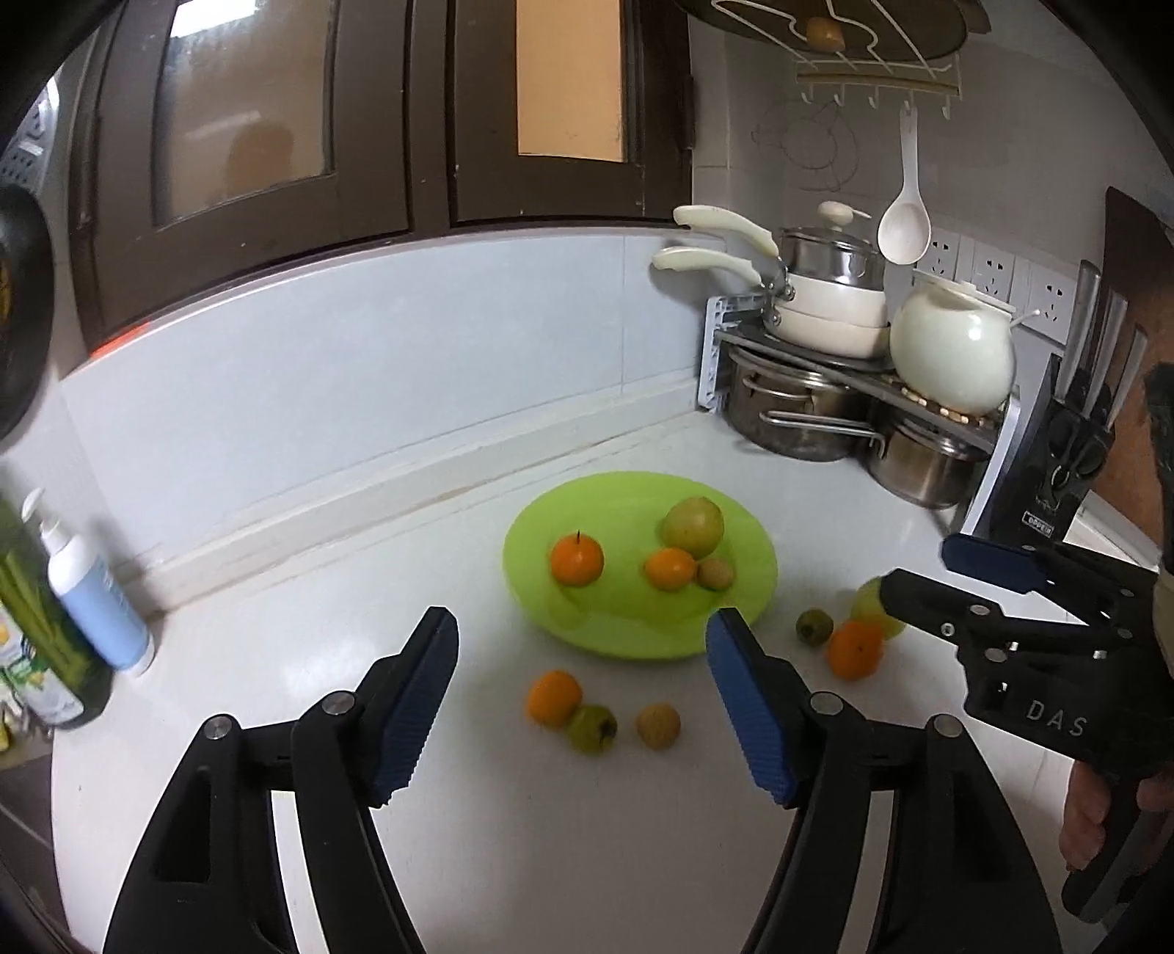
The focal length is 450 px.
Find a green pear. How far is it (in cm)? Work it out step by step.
Pixel: (694, 527)
Edge pixels: (668, 512), (720, 541)
Apparent span = sqrt((720 - 668)^2 + (541 - 512)^2) = 60 px
Real span ≈ 4.8 cm
Distance from the camera = focal length * real span / apparent span = 450 * 4.8 / 60 = 36.0 cm
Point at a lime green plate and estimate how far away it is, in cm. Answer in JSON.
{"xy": [588, 624], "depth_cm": 29.8}
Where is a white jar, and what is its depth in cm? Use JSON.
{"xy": [952, 353], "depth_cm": 30.2}
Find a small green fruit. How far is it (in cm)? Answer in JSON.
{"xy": [593, 729], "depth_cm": 22.3}
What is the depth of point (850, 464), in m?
0.501
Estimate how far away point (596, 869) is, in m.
0.173
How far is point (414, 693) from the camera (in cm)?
8.2
